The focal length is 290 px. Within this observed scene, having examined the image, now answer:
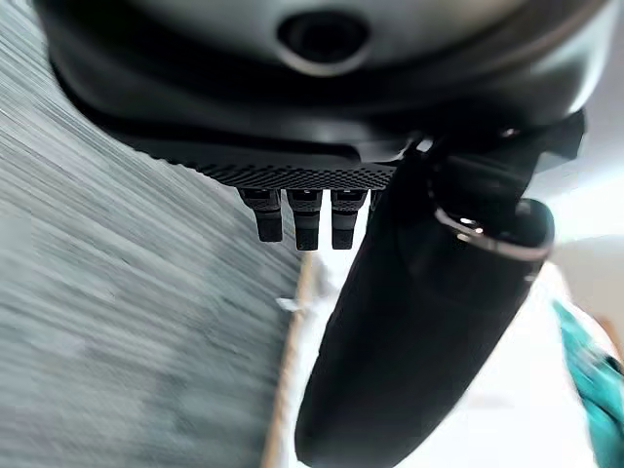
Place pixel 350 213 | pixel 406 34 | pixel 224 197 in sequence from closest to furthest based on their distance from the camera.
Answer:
pixel 406 34
pixel 350 213
pixel 224 197

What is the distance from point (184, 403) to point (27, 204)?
45.4 cm

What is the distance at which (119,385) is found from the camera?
0.52 m

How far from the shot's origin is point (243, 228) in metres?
0.82

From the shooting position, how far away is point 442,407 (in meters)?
0.06

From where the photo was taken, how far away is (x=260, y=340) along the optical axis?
78.7 centimetres

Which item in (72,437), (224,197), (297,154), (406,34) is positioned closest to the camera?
(406,34)

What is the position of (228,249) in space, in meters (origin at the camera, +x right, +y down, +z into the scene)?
(-0.255, 0.010, 0.771)

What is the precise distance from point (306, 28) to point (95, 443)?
0.67 metres

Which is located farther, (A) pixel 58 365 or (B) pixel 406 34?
(A) pixel 58 365

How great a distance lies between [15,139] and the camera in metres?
0.48

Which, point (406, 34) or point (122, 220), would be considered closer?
point (406, 34)

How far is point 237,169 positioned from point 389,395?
0.06m

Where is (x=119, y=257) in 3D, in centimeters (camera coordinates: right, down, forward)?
(-39.7, 2.4, 56.9)

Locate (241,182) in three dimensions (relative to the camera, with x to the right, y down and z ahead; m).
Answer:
(-0.025, -0.018, 0.087)

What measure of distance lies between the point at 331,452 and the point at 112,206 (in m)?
0.67

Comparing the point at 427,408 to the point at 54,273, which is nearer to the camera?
the point at 427,408

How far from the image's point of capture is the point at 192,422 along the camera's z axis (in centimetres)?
60.4

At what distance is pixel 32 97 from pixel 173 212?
11.75 inches

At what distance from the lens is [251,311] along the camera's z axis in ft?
2.57

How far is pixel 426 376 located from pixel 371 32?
0.198 feet

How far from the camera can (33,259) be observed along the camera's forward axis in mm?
471

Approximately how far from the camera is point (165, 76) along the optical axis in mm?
45
